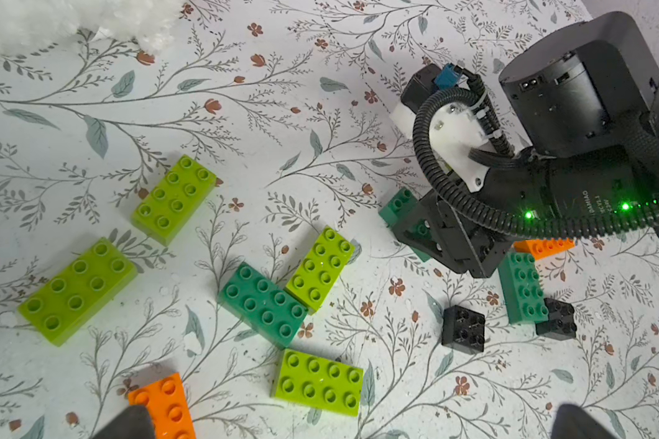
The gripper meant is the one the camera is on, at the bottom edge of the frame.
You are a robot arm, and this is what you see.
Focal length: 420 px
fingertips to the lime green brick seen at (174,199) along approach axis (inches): 8.8
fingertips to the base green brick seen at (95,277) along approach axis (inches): 6.5
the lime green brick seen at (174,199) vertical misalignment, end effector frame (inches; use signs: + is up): -2.6
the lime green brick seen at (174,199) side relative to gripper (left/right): left
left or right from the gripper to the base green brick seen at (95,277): left
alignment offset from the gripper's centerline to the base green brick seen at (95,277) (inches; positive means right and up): -7.0, -3.6
